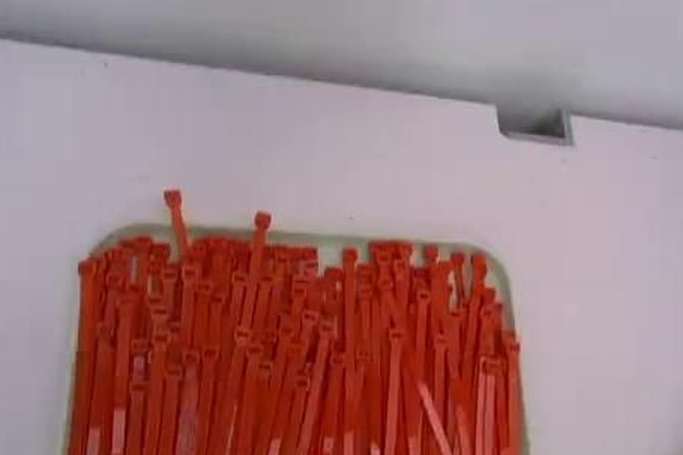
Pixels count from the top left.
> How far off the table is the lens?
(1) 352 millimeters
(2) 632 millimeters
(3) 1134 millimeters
(1)
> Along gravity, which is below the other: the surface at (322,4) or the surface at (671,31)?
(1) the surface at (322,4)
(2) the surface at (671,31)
(1)
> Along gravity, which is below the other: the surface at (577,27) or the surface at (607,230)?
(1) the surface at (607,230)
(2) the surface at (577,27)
(1)
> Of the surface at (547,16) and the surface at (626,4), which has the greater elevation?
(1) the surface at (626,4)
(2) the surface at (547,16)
(1)
